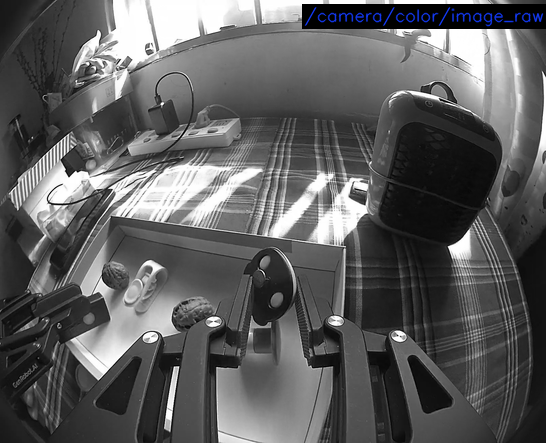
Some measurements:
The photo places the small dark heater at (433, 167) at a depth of 11 cm.
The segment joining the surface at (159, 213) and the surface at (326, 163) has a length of 23 cm.
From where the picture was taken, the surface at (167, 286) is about 17 cm away.
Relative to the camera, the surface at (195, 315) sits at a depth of 12 cm.
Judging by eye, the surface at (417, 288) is 14 cm from the camera.
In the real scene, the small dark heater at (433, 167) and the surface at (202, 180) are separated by 26 cm, point to point.
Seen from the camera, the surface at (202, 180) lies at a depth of 26 cm.
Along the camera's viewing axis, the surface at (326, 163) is 27 cm out.
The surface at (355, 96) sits 35 cm from the camera.
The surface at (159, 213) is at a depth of 23 cm.
